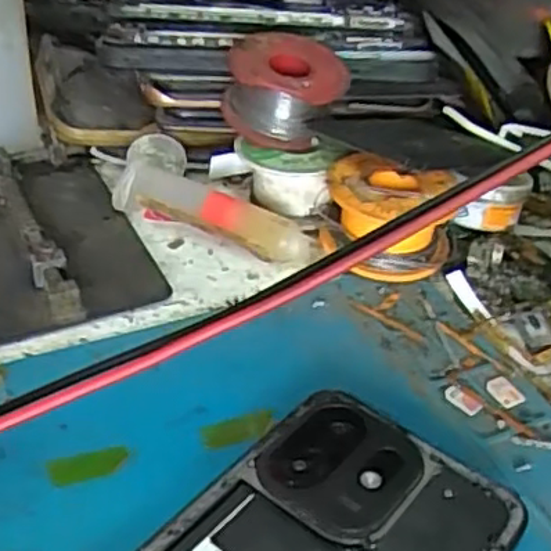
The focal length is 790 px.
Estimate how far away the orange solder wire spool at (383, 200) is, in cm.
31.9
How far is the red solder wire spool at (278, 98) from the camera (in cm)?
34.7
